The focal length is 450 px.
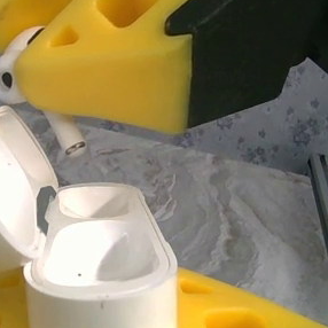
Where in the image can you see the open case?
[97, 279]

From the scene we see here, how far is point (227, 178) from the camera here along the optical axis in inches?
24.66

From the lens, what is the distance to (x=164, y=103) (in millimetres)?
95

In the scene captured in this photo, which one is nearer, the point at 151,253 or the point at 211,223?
the point at 151,253

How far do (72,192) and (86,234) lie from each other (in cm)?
1.6

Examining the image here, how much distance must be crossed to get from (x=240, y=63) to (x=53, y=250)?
5.6 centimetres

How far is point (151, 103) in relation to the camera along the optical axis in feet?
0.31

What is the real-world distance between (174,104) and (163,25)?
1.9 centimetres

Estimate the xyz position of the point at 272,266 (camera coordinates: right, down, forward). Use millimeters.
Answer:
(110, 106, 500)

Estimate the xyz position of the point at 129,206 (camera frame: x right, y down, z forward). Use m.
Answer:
(-0.007, 0.008, 0.089)

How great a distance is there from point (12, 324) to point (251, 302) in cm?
3.8

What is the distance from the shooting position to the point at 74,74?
0.09m

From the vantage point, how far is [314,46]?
13.0 centimetres

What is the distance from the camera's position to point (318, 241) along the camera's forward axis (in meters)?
0.55

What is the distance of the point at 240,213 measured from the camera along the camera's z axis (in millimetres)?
566

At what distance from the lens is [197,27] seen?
79mm

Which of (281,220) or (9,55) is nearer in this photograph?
(9,55)

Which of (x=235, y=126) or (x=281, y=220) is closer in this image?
(x=281, y=220)
